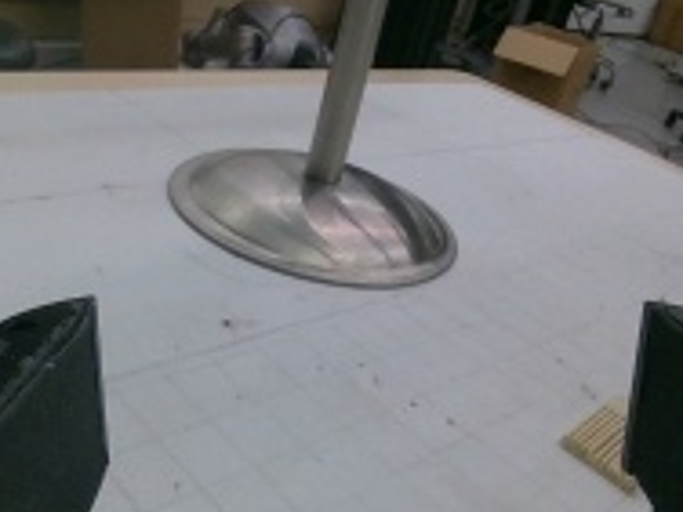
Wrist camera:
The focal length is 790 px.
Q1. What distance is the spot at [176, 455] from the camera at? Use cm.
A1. around 22.8 cm

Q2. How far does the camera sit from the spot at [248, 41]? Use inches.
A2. around 104.1 in

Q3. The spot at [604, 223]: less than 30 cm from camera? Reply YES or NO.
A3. NO

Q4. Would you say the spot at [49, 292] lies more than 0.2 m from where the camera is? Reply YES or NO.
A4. YES

